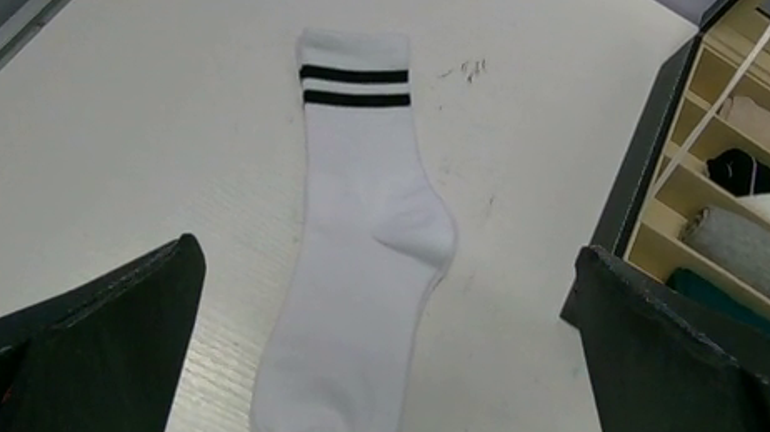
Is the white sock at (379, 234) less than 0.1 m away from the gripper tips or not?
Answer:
no
